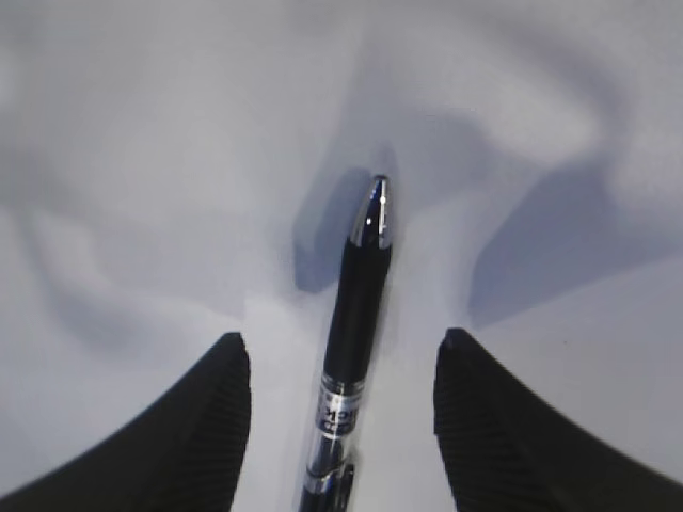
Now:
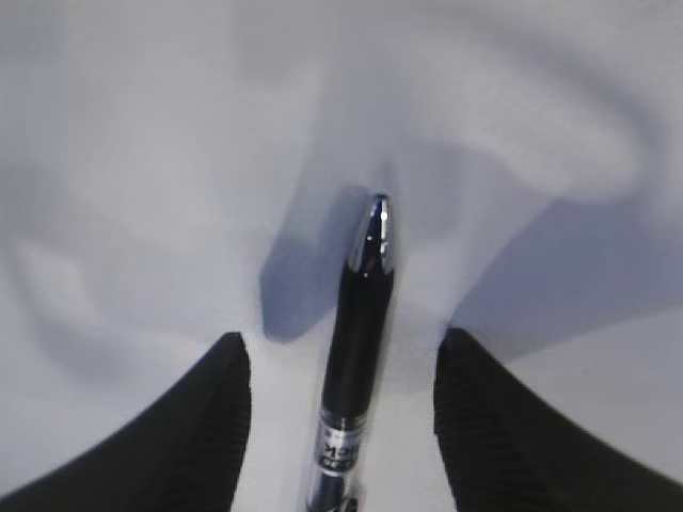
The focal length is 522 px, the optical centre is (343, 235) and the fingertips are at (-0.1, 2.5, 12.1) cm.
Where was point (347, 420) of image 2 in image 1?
[346, 385]
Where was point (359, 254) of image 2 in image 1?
[359, 233]
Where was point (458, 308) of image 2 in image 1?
[459, 277]
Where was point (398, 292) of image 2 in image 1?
[395, 268]
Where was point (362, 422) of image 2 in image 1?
[360, 388]
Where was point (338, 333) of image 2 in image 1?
[339, 305]
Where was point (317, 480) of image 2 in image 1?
[318, 443]
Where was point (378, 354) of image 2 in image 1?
[376, 324]
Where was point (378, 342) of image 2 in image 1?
[376, 314]
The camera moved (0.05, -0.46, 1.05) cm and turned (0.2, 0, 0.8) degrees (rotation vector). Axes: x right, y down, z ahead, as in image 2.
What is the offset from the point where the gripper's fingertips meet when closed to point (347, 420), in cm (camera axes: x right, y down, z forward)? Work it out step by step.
In image 1: (346, 385)
Lens distortion: small
Corrected for the turn = (346, 385) rotated by (-0.2, 0, -0.8) degrees = (348, 387)
Parallax in y = 387 - 420 = -33 px
Pixels from centre = 387 - 235 = 152 px
Depth = (focal length * move down - pixels from centre * move ahead) / parallax = (522 * (-0.46) - 152 * 1.05) / (-33) = (-240.12 - 159.6) / (-33) = -399.72 / (-33) = 12.1 cm
Right of the camera = (x - centre x) * depth / focal length = (347 - 343) * 12.1 / 522 = 0.1 cm
Down from the camera = (y - centre y) * depth / focal length = (420 - 235) * 12.1 / 522 = 4.3 cm
From the fingertips = (right, down, depth) - fingertips = (0.1, 4.3, 12.1) - (-0.1, 2.5, 12.1) = (0.2, 1.8, 0.0) cm
If I closed now, would that point be between the fingertips? maybe
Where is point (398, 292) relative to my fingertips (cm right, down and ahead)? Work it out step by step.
In image 1: (395, 268)
Lens distortion: small
Corrected for the turn = (395, 268) rotated by (-0.2, 0, -0.8) degrees = (395, 269)
Parallax in y = 269 - 292 = -23 px
Pixels from centre = 269 - 235 = 34 px
Depth = (focal length * move down - pixels from centre * move ahead) / parallax = (522 * (-0.46) - 34 * 1.05) / (-23) = (-240.12 - 35.7) / (-23) = -275.82 / (-23) = 12.0 cm
Right of the camera = (x - centre x) * depth / focal length = (398 - 343) * 12.0 / 522 = 1.3 cm
Down from the camera = (y - centre y) * depth / focal length = (292 - 235) * 12.0 / 522 = 1.3 cm
From the fingertips = (right, down, depth) - fingertips = (1.3, 1.3, 12.0) - (-0.1, 2.5, 12.1) = (1.4, -1.2, -0.1) cm
If I closed now, would that point be between the fingertips? maybe
